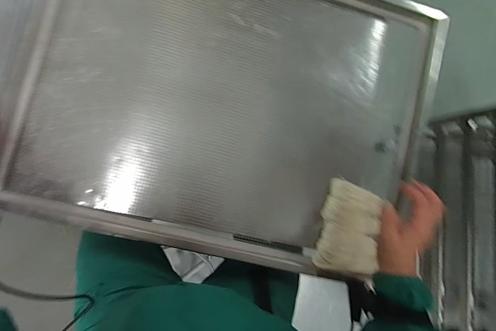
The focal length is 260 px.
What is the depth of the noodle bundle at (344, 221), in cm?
52.7
